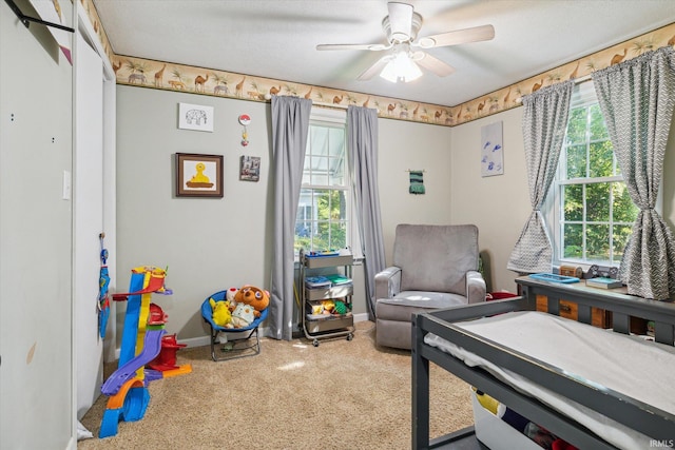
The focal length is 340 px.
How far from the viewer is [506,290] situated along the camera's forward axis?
3443mm

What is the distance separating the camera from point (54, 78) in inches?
55.9

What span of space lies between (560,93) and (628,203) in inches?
41.3

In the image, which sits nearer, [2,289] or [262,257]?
[2,289]

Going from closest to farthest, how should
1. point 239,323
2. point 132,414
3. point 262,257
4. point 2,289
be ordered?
point 2,289 < point 132,414 < point 239,323 < point 262,257

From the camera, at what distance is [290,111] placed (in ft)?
10.6

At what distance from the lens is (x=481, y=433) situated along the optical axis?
148 cm

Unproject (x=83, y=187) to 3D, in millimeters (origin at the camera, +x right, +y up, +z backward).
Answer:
(-1396, 209, -1880)

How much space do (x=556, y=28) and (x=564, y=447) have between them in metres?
2.52

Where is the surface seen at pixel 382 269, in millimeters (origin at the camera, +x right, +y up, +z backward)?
(468, -462, -3564)

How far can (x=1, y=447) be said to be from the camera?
1.02 meters

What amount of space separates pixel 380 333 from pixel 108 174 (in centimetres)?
249

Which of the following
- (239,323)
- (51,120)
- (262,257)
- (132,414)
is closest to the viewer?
(51,120)

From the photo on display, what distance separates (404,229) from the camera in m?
3.53

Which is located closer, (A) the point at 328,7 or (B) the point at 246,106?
(A) the point at 328,7

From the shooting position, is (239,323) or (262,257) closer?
(239,323)

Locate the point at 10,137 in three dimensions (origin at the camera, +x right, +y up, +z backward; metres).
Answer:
(-1.04, 0.28, -1.08)

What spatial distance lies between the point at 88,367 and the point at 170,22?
2216 mm

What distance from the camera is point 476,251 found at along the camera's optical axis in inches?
127

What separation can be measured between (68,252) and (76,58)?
0.94 metres

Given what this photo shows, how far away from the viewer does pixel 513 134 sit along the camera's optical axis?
134 inches

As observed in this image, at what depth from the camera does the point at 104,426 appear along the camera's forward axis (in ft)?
5.83

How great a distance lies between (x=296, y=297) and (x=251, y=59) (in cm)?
214
